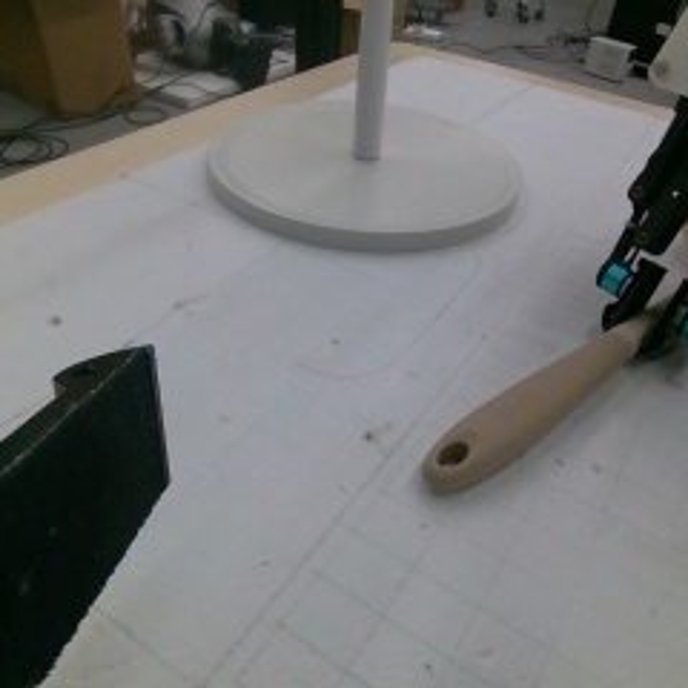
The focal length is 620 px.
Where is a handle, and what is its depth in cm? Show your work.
Location: (491, 437)
Opposite edges: (527, 379), (557, 421)
Span in the image = sqrt((557 - 527)^2 + (421 - 379)^2) = 52 px
True span ≈ 2.0 cm
Distance from the camera = focal length * true span / span in the image = 620 * 2.0 / 52 = 23.8 cm
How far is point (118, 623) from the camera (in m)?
0.180
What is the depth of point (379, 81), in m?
0.386
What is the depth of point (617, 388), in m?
0.281
